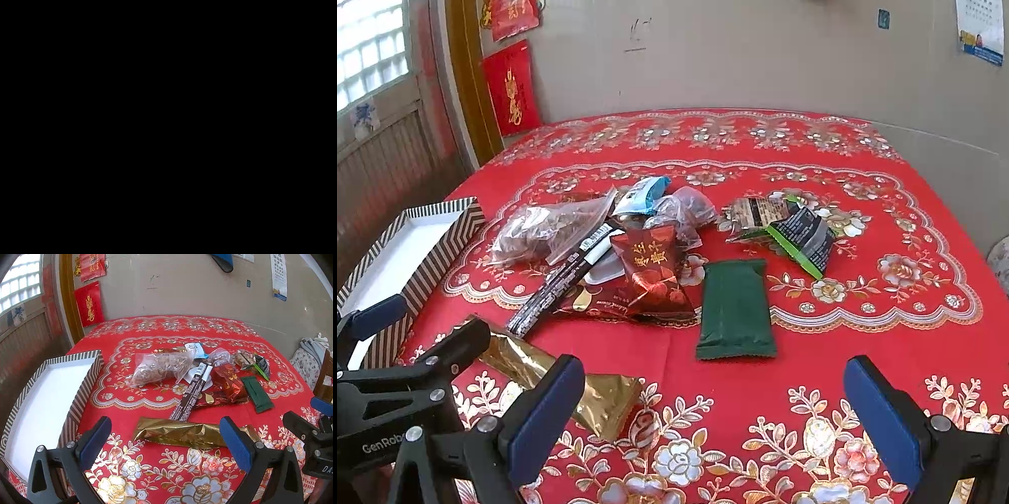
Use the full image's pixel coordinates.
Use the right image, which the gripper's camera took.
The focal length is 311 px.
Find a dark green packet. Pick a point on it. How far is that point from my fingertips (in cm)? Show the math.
Where the fingertips would meet: at (716, 351), depth: about 12.9 cm
Dark green packet: at (735, 311), depth: about 21.7 cm
Ahead = object depth - fingertip depth = 21.7 - 12.9 = 8.8 cm
Right of the fingertips: about 1.4 cm
Down from the fingertips: about -0.4 cm
Total distance = sqrt(ahead^2 + right^2 + down^2) = sqrt(8.8^2 + 1.4^2 + (-0.4)^2) = 8.9 cm
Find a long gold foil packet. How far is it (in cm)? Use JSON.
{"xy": [606, 404], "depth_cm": 15.4}
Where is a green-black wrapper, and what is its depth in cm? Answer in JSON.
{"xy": [798, 233], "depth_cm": 24.9}
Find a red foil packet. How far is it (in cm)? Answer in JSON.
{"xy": [654, 274], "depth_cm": 22.0}
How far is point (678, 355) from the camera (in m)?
0.20
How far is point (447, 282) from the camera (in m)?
0.25
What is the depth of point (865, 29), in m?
0.47
